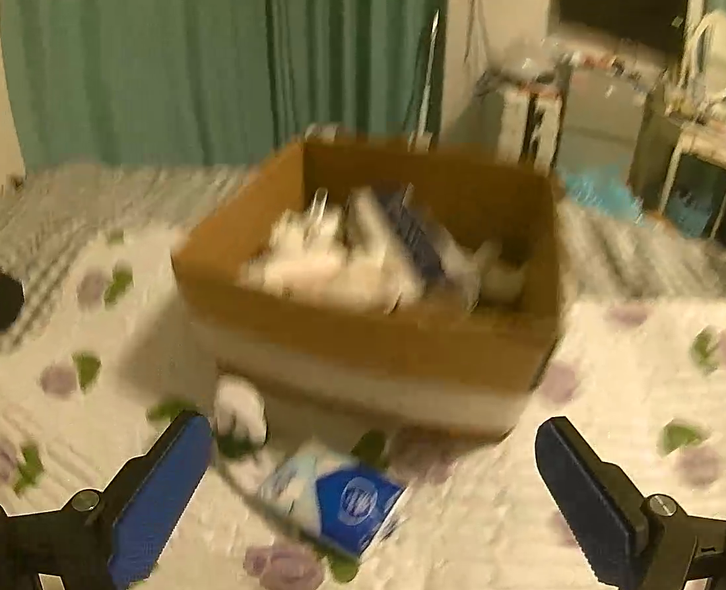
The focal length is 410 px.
Of the spot at (75, 202) and the spot at (311, 106), the more remote from the camera is the spot at (311, 106).
The range from the camera to the spot at (567, 443) is 0.084 m.
The camera is separated from the spot at (655, 16) by 1.280 m.
